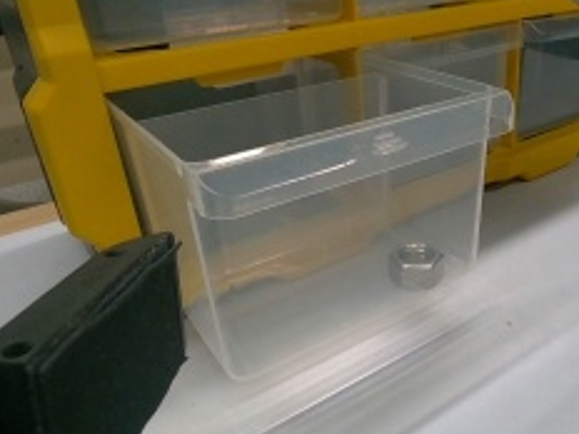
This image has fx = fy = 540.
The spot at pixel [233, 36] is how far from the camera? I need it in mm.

238

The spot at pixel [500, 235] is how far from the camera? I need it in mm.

296

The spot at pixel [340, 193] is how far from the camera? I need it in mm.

187

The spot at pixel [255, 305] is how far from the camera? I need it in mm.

187

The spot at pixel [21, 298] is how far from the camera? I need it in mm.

303

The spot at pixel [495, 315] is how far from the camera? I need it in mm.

235

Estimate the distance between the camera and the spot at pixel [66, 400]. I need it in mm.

70

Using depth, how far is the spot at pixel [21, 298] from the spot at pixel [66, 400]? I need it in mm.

259

